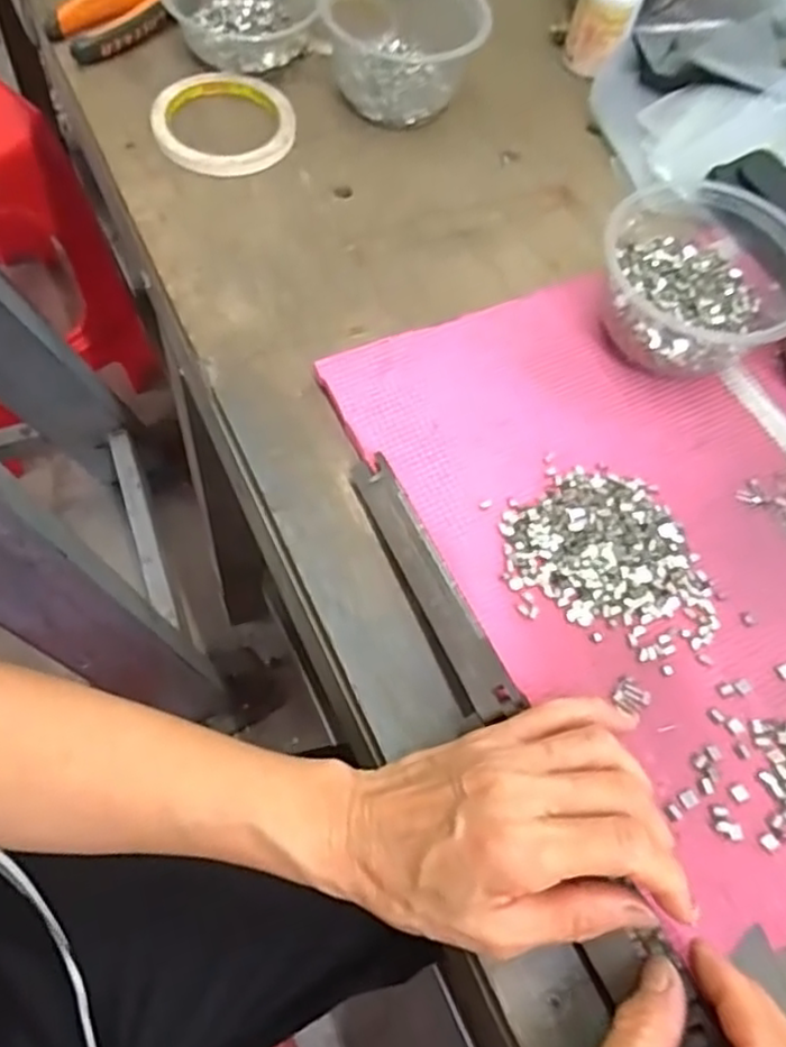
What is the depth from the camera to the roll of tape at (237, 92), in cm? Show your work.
Edge pixels: (150, 123), (296, 123)
Actual span across the line of sight ≈ 10.2 cm
Apparent span = 296 - 150 = 146 px
Focal length ≈ 750 px
Distance from the camera = focal length * actual span / apparent span = 750 * 10.2 / 146 = 52.4 cm
